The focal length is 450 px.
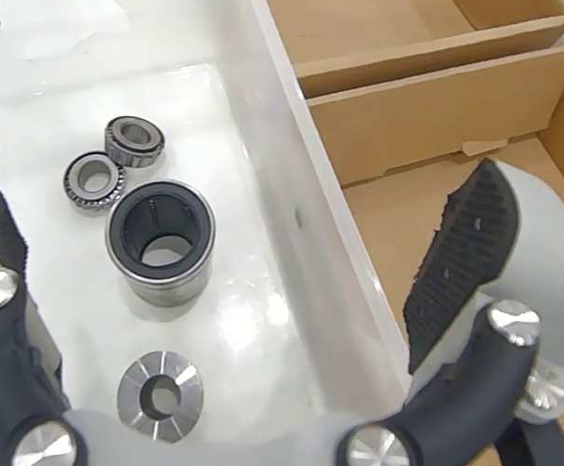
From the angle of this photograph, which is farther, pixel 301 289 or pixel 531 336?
pixel 301 289

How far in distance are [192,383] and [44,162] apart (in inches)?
6.78

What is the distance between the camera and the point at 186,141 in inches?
11.56

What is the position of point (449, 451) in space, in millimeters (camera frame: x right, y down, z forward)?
(24, 32, 72)

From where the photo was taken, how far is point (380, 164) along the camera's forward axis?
28.6cm

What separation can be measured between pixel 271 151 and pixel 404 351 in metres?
0.134

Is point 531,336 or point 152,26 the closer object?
point 531,336

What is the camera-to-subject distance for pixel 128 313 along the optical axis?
0.842 feet

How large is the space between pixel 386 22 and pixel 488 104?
0.380 ft

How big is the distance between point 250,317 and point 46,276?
122 mm

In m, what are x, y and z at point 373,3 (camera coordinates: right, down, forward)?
(0.075, -0.186, 0.347)

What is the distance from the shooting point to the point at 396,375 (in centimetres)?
17.6

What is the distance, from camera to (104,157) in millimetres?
264

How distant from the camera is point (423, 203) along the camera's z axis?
299 mm

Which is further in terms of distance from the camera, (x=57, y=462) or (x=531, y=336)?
(x=531, y=336)

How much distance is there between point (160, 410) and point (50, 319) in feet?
0.293

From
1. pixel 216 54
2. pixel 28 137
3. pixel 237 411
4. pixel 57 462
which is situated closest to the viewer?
pixel 57 462

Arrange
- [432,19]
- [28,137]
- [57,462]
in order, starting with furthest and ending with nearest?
1. [432,19]
2. [28,137]
3. [57,462]

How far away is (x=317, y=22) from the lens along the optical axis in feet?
1.095

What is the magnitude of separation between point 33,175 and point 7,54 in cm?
7.9

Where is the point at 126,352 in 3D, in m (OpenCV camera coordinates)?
(-0.088, 0.066, 0.251)

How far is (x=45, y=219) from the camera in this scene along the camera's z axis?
0.265 metres

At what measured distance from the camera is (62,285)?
255 millimetres
